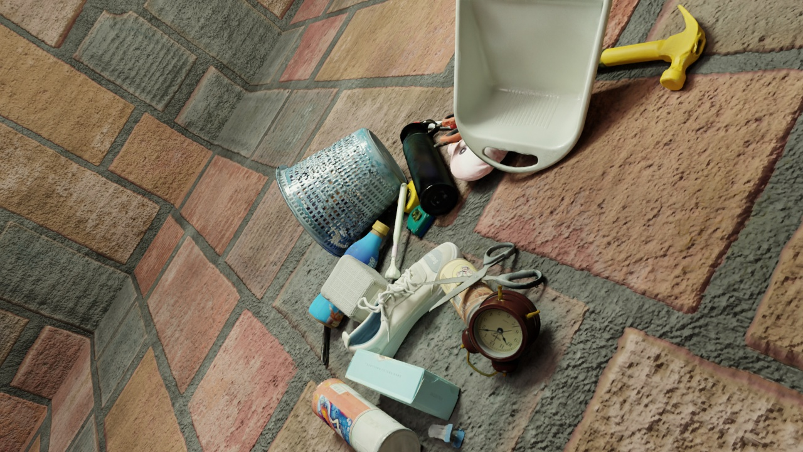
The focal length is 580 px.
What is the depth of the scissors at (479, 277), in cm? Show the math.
Opposite edges: (431, 306), (543, 280)
Actual size across the view ~ 15.9 cm
Apparent size = sqrt((543 - 431)**2 + (306 - 280)**2) = 115 px
Depth = focal length * actual size / apparent size = 580 * 15.9 / 115 = 80.2 cm
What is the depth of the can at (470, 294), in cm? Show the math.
Opposite edges: (445, 264), (478, 307)
Actual size across the view ~ 7.8 cm
Apparent size = sqrt((478 - 445)**2 + (307 - 264)**2) = 54 px
Depth = focal length * actual size / apparent size = 580 * 7.8 / 54 = 83.8 cm
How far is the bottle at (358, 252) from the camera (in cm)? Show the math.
Opposite edges: (383, 224), (319, 322)
Actual size across the view ~ 22.3 cm
Apparent size = sqrt((383 - 319)**2 + (322 - 224)**2) = 117 px
Depth = focal length * actual size / apparent size = 580 * 22.3 / 117 = 110.5 cm
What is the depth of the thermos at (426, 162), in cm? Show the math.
Opposite edges: (417, 122), (440, 215)
Actual size across the view ~ 18.2 cm
Apparent size = sqrt((440 - 417)**2 + (215 - 122)**2) = 96 px
Depth = focal length * actual size / apparent size = 580 * 18.2 / 96 = 110.0 cm
